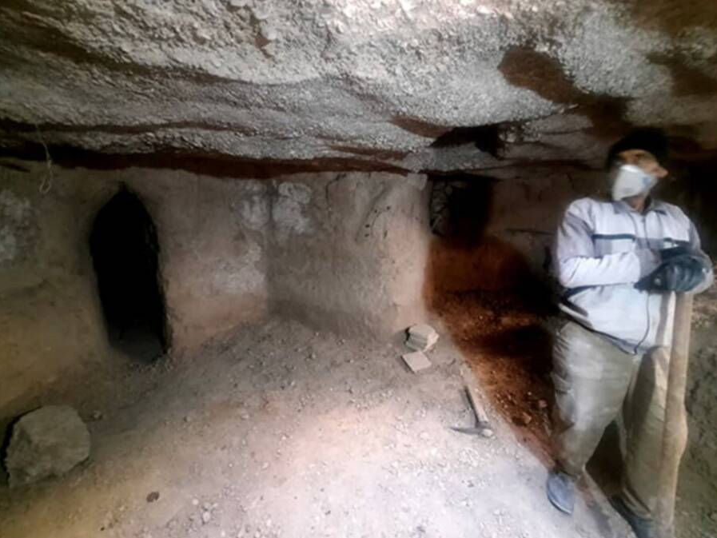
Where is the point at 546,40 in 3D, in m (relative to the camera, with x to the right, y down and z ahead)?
(0.56, -0.69, 1.25)

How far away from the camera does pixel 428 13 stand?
1.13 meters

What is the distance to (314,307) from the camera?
3.22m

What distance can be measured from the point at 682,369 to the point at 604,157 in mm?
1765

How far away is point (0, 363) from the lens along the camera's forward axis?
2388mm

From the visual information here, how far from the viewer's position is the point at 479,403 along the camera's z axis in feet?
8.36

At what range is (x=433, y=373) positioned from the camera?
2.84 m

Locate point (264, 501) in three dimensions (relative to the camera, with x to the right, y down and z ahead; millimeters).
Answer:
(-435, 1079, 1930)

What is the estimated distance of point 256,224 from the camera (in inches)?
130

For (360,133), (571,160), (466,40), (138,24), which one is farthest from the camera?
(571,160)

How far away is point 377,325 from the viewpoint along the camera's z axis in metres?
3.07

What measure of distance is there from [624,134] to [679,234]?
0.84 metres

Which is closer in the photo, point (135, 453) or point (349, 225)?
point (135, 453)

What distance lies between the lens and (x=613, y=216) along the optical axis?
5.56ft

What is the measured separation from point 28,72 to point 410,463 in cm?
223

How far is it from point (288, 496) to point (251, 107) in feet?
5.68

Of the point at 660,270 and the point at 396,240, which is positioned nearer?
the point at 660,270

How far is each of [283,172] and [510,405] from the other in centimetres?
225

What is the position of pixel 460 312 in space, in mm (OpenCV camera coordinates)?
(982, 422, 3997)

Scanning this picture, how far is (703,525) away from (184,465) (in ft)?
8.18

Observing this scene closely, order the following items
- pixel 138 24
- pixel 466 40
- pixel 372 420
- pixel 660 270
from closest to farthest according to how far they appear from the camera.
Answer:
pixel 138 24
pixel 466 40
pixel 660 270
pixel 372 420

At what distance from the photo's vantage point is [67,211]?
2707 millimetres

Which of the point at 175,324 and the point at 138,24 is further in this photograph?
the point at 175,324
